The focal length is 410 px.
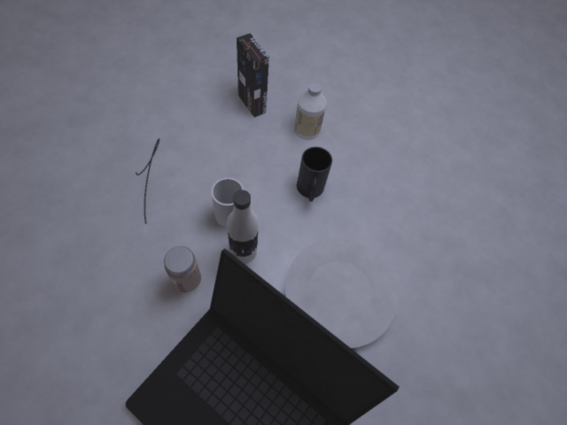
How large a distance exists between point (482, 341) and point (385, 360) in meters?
0.21

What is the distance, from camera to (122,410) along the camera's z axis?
72.9cm

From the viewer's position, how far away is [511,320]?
864 millimetres

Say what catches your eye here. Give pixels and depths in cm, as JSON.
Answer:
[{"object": "laptop", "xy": [258, 365], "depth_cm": 77.0}, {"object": "bottle", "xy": [310, 112], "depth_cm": 96.7}, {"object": "mug", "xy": [312, 177], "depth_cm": 89.5}, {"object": "jar", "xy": [182, 268], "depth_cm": 74.7}]

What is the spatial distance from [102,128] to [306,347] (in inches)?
29.41

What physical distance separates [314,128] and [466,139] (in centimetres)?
42.1

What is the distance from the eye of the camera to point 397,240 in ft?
3.07

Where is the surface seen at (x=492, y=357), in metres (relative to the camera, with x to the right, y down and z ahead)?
(0.422, 0.293, 0.823)

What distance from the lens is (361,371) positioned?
1.994ft

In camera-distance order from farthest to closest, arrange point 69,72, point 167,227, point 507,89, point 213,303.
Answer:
point 507,89, point 69,72, point 167,227, point 213,303

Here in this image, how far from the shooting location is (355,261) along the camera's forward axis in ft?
2.93

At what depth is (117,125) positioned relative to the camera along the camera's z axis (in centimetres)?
103.3

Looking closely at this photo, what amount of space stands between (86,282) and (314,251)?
478mm

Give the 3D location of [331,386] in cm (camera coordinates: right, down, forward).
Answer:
(8.2, 29.4, 68.9)

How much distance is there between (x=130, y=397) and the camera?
72.9 centimetres

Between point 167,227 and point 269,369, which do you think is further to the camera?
point 167,227

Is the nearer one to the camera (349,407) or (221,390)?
(349,407)

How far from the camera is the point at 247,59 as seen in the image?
94.7 cm
